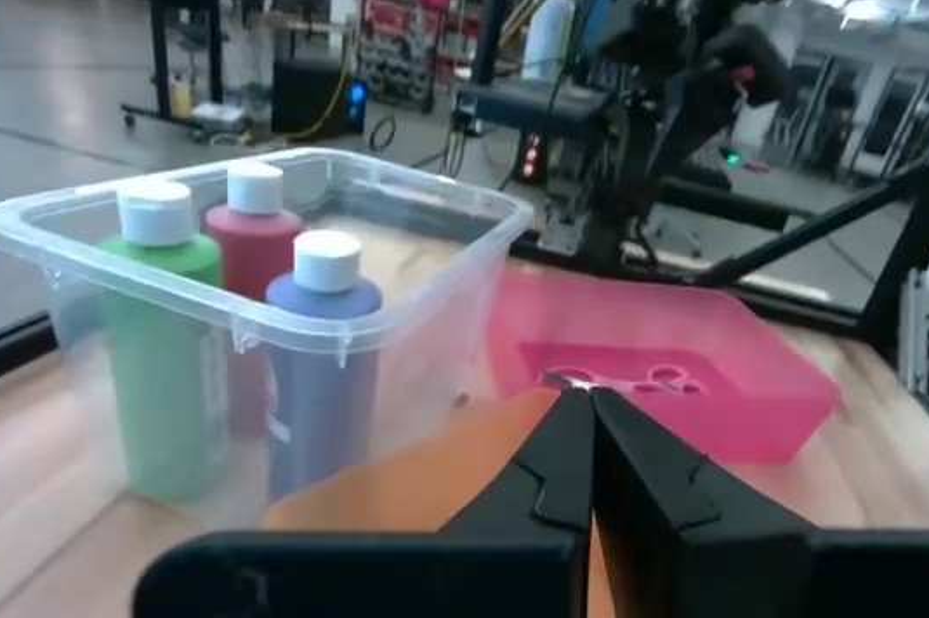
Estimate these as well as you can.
object width the white flip cap at pixel (x=327, y=247) (millimetres): 26
the pink-red bottle at pixel (x=252, y=228) ↔ the white flip cap at pixel (x=327, y=247) distance (millimetres): 88
the pink-red bottle depth (millimetres): 296
